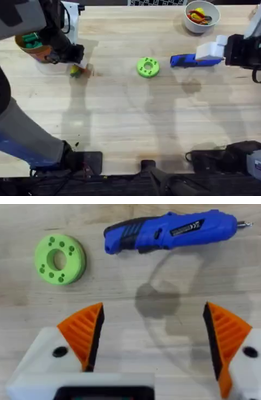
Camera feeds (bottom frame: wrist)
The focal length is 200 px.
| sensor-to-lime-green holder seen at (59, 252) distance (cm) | 37.5 |
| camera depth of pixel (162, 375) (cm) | 36.6 |
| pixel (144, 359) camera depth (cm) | 37.0 |
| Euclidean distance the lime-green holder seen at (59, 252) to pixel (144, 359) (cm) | 25.0 |
